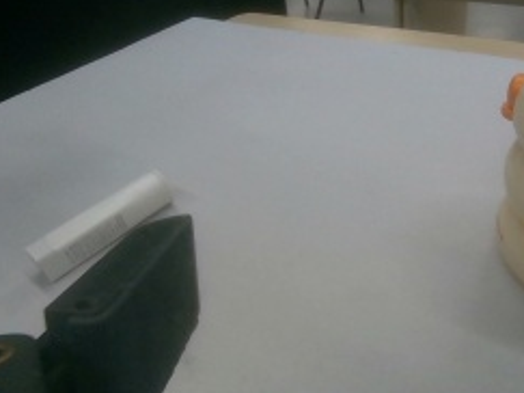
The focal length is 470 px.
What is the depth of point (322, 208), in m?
0.300
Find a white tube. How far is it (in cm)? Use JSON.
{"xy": [87, 234], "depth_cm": 27.8}
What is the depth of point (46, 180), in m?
0.361
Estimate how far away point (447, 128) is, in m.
0.360
